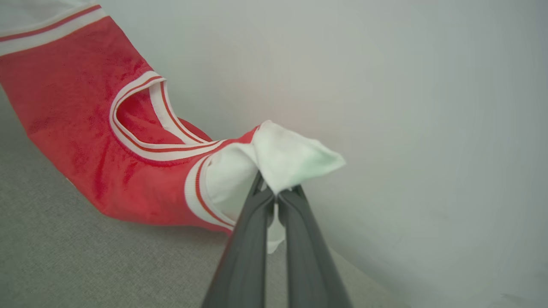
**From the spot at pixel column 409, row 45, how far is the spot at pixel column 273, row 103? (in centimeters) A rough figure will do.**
~21 cm

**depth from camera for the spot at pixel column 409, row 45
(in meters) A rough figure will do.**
Depth: 0.25 m.

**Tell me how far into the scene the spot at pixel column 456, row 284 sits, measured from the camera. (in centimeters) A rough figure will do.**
Estimated at 40 cm.

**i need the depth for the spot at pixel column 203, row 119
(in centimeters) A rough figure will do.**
48 cm from the camera.

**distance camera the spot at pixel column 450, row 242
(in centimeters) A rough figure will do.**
Looks like 36 cm.

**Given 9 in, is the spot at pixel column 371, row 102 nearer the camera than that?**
No

